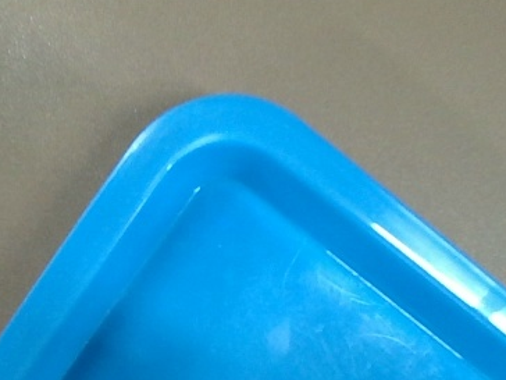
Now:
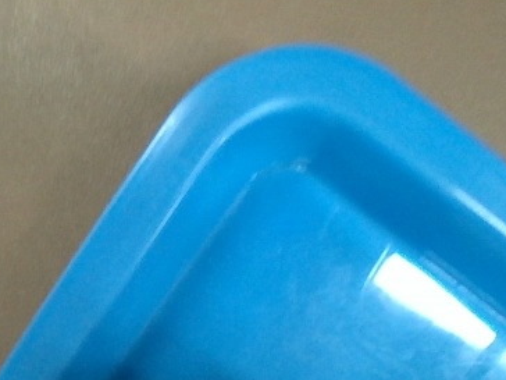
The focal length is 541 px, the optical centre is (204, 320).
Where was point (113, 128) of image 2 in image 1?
[88, 146]
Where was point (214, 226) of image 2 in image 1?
[168, 226]
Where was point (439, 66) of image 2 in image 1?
[342, 105]
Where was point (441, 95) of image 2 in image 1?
[344, 127]
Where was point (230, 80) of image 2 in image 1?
[178, 118]
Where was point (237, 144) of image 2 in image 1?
[184, 165]
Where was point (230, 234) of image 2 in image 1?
[181, 232]
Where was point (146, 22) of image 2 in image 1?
[115, 63]
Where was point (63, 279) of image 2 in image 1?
[50, 266]
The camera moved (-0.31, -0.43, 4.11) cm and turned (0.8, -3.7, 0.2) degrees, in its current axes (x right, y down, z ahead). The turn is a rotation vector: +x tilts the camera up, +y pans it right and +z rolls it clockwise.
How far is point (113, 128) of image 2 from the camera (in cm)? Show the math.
Same point in image 1: (88, 146)
Lens distortion: small
Without the rotation = (88, 146) rotated by (-0.8, 3.7, -0.2) degrees = (124, 157)
Parallax in y = 157 - 128 = 29 px
Pixels from centre = 157 - 320 = -163 px
Depth = (focal length * move down - pixels from centre * move ahead) / parallax = (541 * (-0.43) - (-163) * 4.11) / 29 = (-232.63 - (-669.93)) / 29 = 437.3 / 29 = 15.1 cm
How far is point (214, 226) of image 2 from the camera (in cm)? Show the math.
Same point in image 1: (168, 226)
Lens distortion: small
Without the rotation = (168, 226) rotated by (-0.8, 3.7, -0.2) degrees = (203, 234)
Parallax in x = 203 - 214 = -11 px
Pixels from centre = 203 - 204 = -1 px
Depth = (focal length * move right - pixels from centre * move ahead) / parallax = (541 * (-0.31) - (-1) * 4.11) / (-11) = (-167.71 - (-4.11)) / (-11) = -163.6 / (-11) = 14.9 cm
